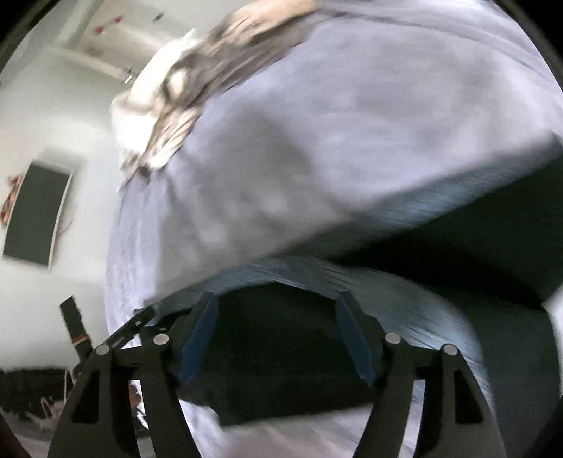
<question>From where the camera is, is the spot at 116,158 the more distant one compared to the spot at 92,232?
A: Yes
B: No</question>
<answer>A: Yes</answer>
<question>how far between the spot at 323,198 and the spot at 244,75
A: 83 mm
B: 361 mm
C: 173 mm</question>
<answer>B: 361 mm</answer>
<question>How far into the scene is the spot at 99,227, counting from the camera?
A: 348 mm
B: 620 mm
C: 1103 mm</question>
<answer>C: 1103 mm</answer>
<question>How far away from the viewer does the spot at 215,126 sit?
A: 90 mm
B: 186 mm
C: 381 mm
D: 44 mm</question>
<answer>C: 381 mm</answer>
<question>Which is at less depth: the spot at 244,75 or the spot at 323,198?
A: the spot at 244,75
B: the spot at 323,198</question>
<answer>B: the spot at 323,198</answer>
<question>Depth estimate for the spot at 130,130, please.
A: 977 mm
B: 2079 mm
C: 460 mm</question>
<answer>C: 460 mm</answer>
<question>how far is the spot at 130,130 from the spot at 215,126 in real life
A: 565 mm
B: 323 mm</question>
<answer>B: 323 mm</answer>
